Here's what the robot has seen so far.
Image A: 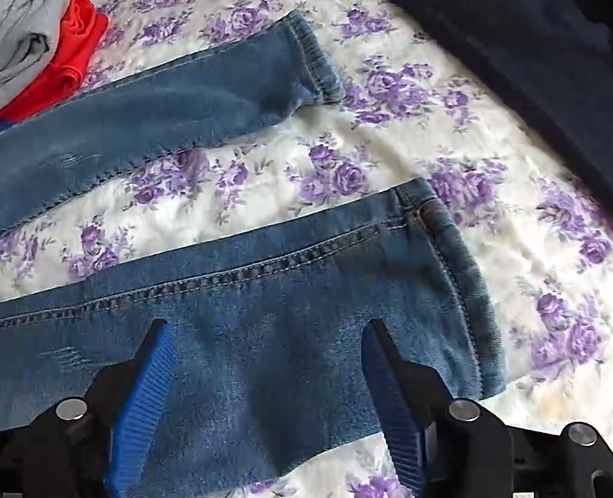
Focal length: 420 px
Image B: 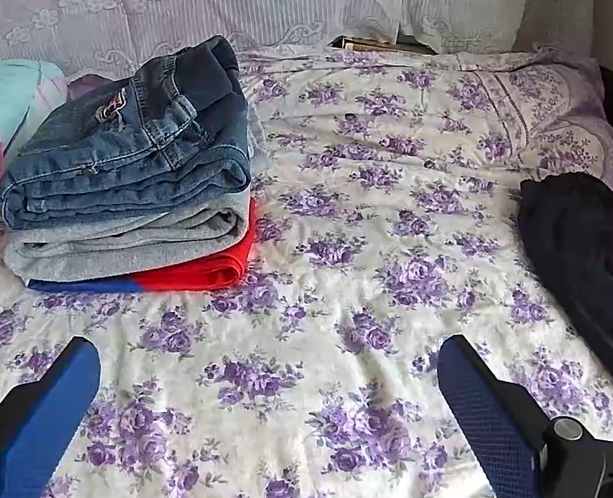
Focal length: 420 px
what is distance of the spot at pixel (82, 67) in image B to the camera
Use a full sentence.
The spot at pixel (82, 67) in image B appears at a camera distance of 62.2 centimeters.

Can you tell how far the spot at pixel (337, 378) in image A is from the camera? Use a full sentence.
The spot at pixel (337, 378) in image A lies at roughly 18.0 centimeters from the camera.

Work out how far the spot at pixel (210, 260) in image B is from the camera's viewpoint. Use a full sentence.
The spot at pixel (210, 260) in image B lies at roughly 35.6 centimeters from the camera.

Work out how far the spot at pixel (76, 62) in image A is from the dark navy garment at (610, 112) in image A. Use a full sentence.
The distance from the spot at pixel (76, 62) in image A to the dark navy garment at (610, 112) in image A is 45.7 centimeters.

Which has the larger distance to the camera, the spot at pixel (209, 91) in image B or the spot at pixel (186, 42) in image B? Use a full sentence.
In terms of distance to the camera, between the spot at pixel (209, 91) in image B and the spot at pixel (186, 42) in image B the larger belongs to the spot at pixel (186, 42) in image B.

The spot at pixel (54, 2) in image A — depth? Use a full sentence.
Measured from the camera, the spot at pixel (54, 2) in image A is 31.3 centimeters away.

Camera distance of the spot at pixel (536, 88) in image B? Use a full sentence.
Measured from the camera, the spot at pixel (536, 88) in image B is 59.1 centimeters away.

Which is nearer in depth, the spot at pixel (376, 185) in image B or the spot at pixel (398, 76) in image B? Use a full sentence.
Between the spot at pixel (376, 185) in image B and the spot at pixel (398, 76) in image B, the lens is nearest to the spot at pixel (376, 185) in image B.

